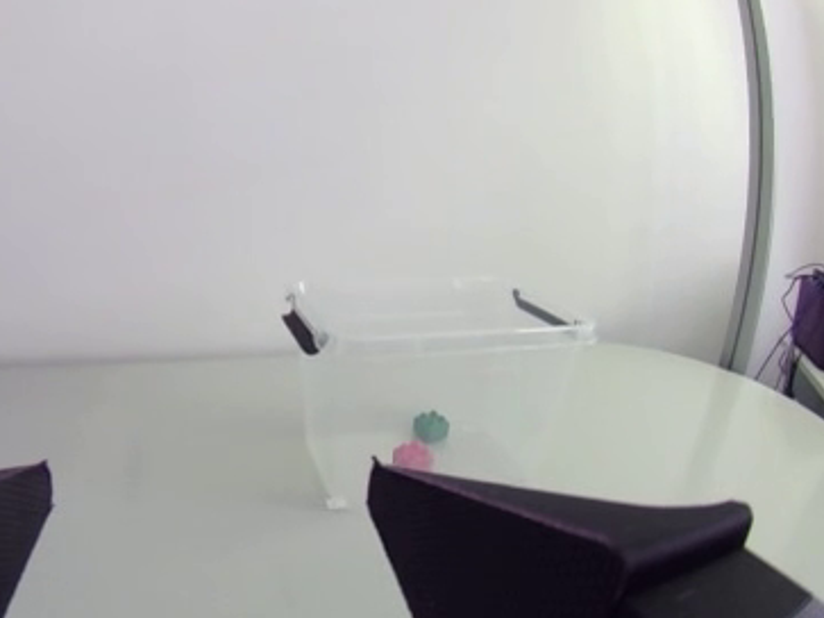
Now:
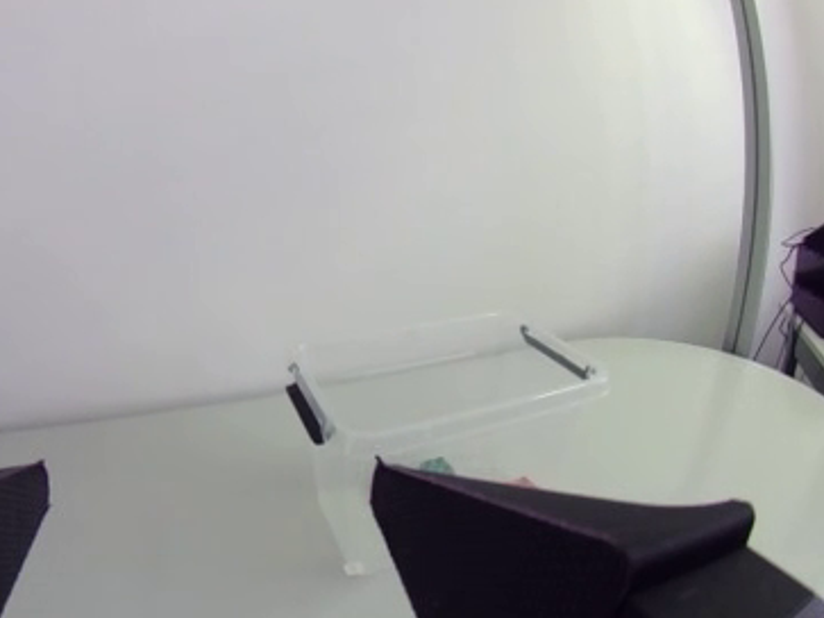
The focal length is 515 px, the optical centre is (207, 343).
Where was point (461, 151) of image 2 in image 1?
[470, 140]
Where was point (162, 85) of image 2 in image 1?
[192, 48]
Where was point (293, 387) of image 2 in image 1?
[290, 315]
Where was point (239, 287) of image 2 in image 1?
[246, 245]
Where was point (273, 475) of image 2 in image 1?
[261, 420]
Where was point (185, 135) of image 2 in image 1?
[208, 96]
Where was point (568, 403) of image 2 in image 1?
[555, 343]
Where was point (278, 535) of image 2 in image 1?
[260, 468]
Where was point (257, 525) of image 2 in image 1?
[241, 459]
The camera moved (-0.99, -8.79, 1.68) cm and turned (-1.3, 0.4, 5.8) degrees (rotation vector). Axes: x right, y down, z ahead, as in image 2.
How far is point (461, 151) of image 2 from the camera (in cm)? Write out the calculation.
In image 1: (470, 140)
Lens distortion: too large to triangulate
Depth ≈ 69.4 cm
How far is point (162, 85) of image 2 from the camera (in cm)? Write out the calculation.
In image 1: (192, 48)
Lens distortion: too large to triangulate
Depth ≈ 63.0 cm
